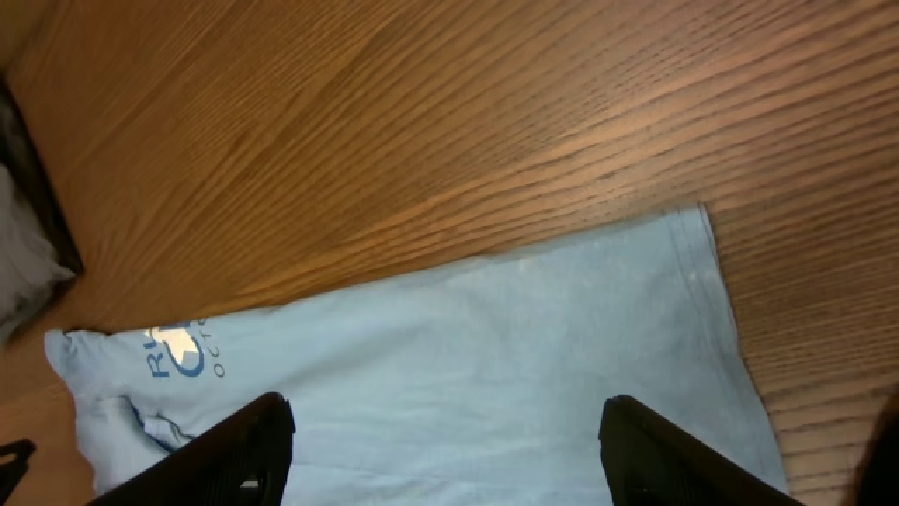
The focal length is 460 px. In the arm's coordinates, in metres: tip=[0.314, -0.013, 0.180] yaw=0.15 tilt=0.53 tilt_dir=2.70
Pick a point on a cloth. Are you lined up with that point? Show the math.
Cloth: pixel (447, 367)
Where the gripper would land: (591, 269)
Offset right in the picture ~ -0.091 m
Offset up in the picture ~ -0.076 m
Picture right, in the arm's axes = (cos(yaw), sin(yaw)) = (cos(0.15), sin(0.15)) = (0.989, 0.149)
Picture up, in the arm's axes = (-sin(yaw), cos(yaw)) = (-0.149, 0.989)
Move = offset right * picture right + offset up * picture up = -0.091 * (0.989, 0.149) + (-0.076) * (-0.149, 0.989) = (-0.079, -0.089) m
Target = tip + move = (0.314, -0.013) + (-0.079, -0.089) = (0.235, -0.102) m
Length of the move = sqrt((-0.079)**2 + (-0.089)**2) = 0.119 m
Lined up (within 0.02 m)? 0.119 >= 0.02, so no
